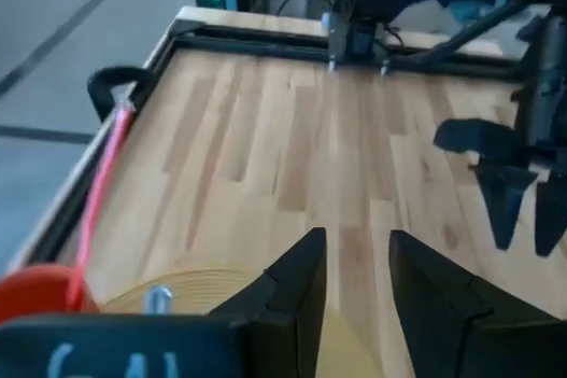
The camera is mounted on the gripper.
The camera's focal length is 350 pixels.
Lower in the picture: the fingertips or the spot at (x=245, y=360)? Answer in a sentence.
In the picture, the spot at (x=245, y=360) appears lower than the fingertips.
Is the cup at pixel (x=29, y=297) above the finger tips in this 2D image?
No.
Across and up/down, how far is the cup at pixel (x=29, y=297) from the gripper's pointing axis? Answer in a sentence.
To line the gripper up with the cup at pixel (x=29, y=297) in its own frame, it should move 260mm to the left and 126mm down.
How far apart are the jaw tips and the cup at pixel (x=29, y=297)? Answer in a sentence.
The Euclidean distance from the gripper fingertips to the cup at pixel (x=29, y=297) is 320mm.
